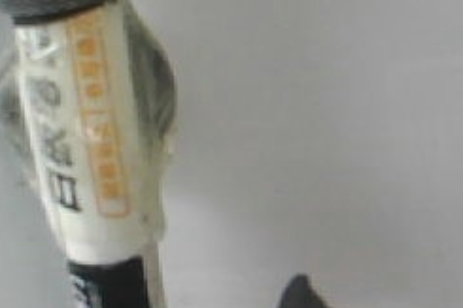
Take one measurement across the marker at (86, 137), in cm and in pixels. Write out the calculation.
Physical span: about 2.7 cm
Edges: (17, 147), (170, 126)
Span in the image = sqrt((170 - 17)^2 + (147 - 126)^2) = 154 px
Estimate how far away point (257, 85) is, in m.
0.165
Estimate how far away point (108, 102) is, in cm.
13.8
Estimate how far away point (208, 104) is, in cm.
16.6
